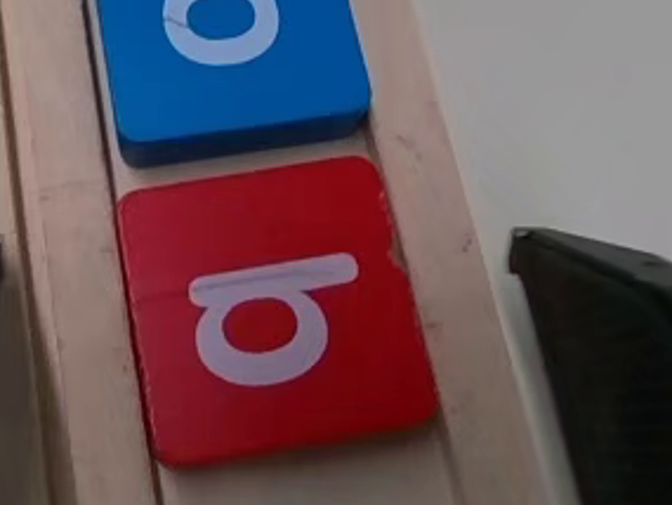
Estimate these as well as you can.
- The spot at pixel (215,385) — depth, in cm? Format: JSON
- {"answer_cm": 10.3}
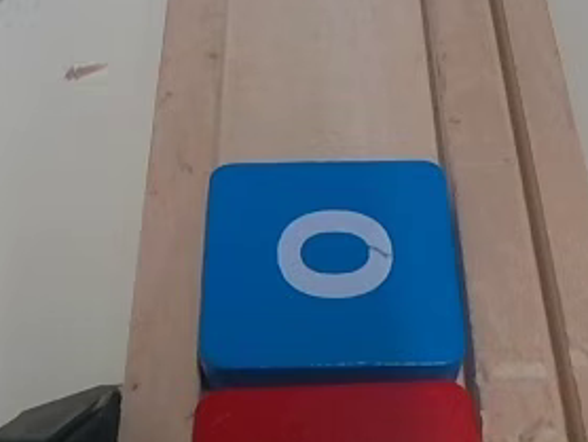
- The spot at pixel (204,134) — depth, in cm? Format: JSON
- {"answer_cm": 12.7}
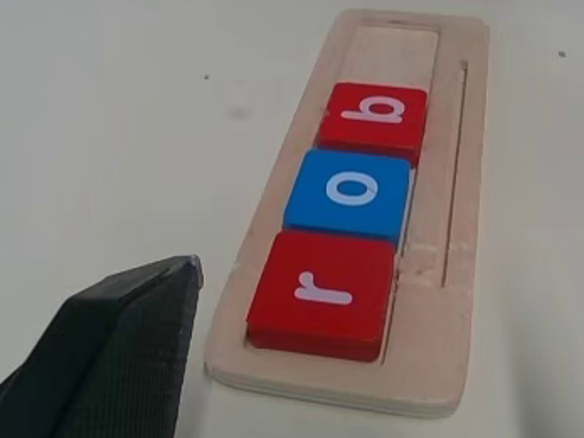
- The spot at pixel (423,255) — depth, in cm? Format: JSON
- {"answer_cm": 17.3}
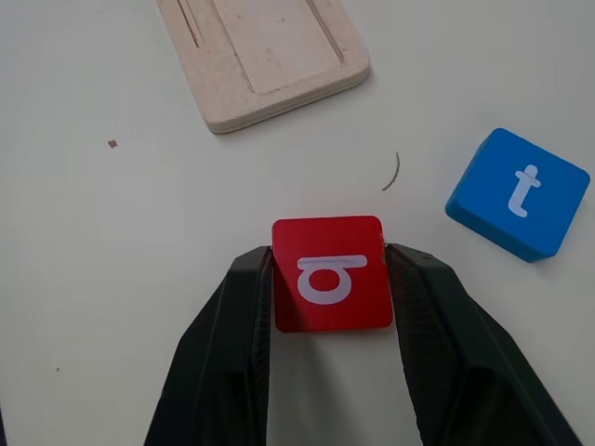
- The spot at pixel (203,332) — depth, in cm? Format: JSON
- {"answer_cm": 6.7}
